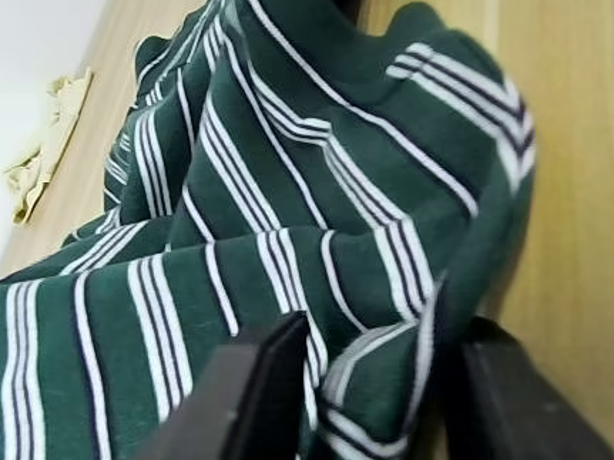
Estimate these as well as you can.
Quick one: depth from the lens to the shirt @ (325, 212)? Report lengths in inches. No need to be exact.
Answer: That's 5 inches.
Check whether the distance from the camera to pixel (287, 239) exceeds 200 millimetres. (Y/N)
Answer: N.
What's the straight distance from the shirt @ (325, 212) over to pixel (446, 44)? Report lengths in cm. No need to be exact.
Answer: It comes to 6 centimetres.
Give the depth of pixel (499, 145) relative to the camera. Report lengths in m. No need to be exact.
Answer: 0.10 metres from the camera.
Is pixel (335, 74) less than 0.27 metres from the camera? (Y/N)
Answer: Y.
